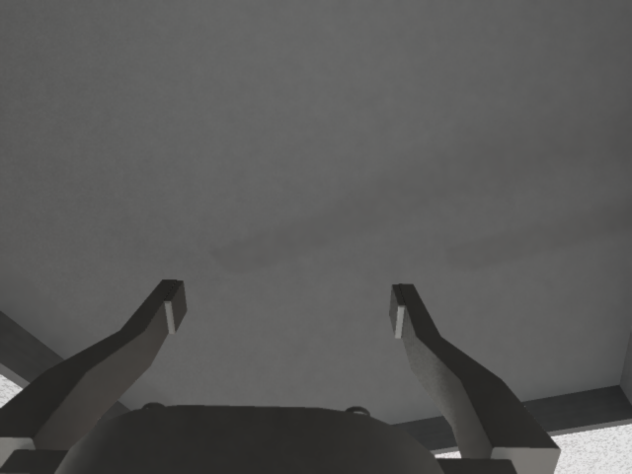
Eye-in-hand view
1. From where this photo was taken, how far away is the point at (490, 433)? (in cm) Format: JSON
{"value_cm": 8}
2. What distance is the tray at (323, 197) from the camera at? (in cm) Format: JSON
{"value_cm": 14}
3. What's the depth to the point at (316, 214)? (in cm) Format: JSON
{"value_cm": 14}
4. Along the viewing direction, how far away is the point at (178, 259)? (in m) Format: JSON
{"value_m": 0.15}
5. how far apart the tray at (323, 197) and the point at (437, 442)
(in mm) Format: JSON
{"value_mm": 160}
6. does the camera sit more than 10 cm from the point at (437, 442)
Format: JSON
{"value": true}
